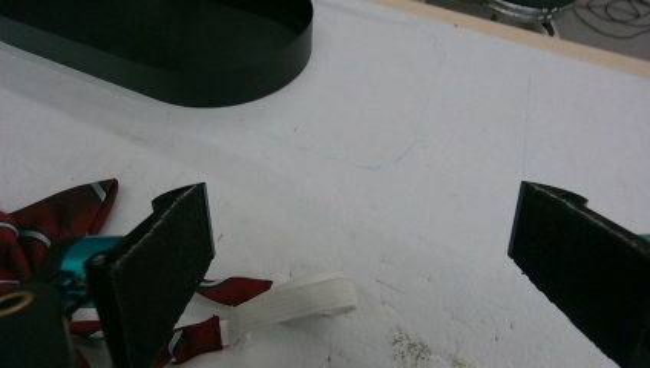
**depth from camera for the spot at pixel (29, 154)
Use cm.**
19.9

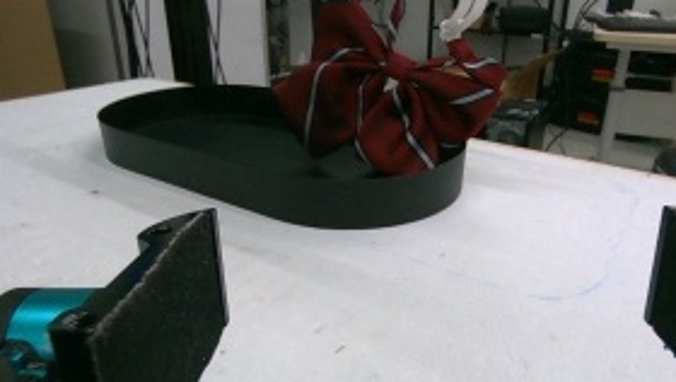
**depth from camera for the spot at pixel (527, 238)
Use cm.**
28.4

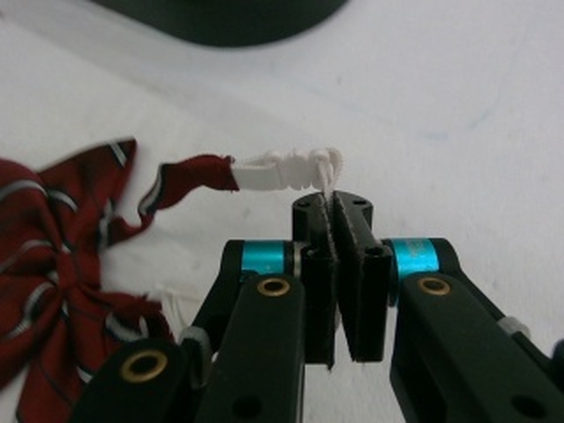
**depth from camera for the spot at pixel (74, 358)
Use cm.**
15.0

